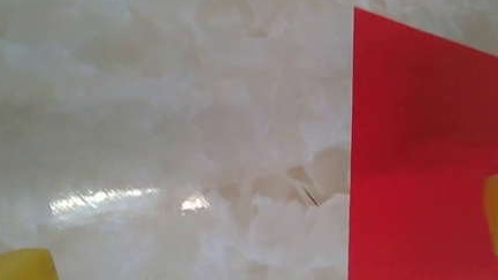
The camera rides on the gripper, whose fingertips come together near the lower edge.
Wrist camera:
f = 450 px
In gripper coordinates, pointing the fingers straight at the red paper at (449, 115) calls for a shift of 102mm to the right and 54mm down.
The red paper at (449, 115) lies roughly 213mm from the fingertips.
